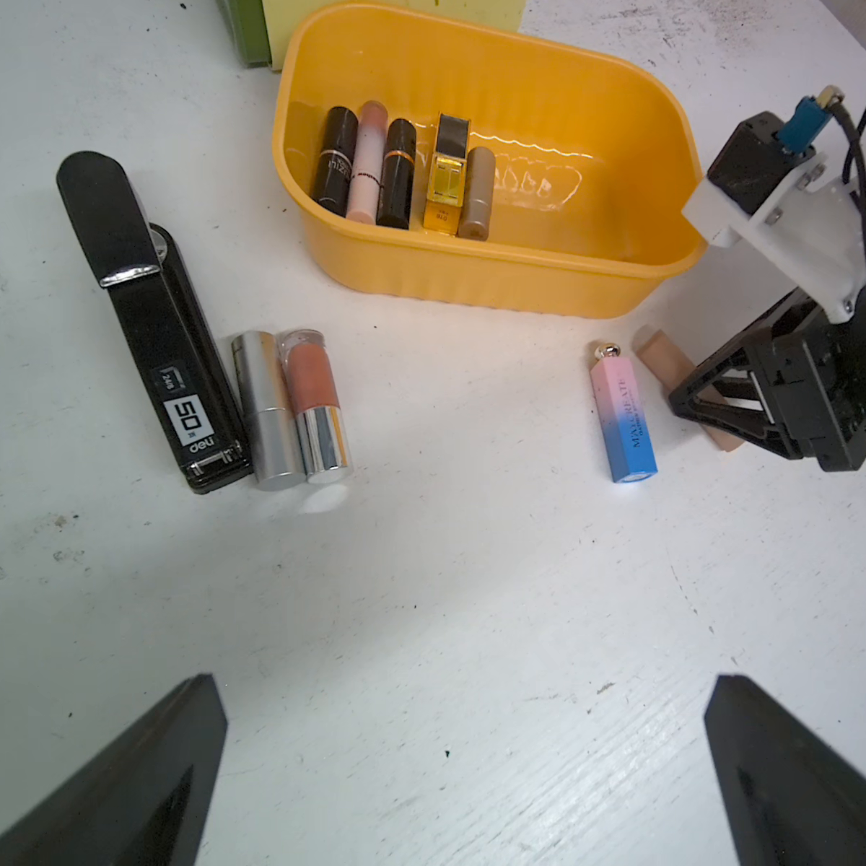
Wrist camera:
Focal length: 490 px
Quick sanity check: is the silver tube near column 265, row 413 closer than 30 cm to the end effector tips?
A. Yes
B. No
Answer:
A.
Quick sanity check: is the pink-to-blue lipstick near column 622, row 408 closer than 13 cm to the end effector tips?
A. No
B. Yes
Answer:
A.
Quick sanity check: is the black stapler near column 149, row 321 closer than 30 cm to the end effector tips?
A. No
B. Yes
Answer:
B.
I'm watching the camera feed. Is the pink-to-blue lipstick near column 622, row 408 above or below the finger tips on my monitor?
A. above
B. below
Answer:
A.
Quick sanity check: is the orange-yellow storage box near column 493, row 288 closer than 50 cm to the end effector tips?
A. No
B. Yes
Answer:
B.
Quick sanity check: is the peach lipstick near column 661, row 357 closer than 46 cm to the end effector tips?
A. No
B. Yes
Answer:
B.
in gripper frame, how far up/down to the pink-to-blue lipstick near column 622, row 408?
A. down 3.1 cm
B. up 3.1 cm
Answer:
A.
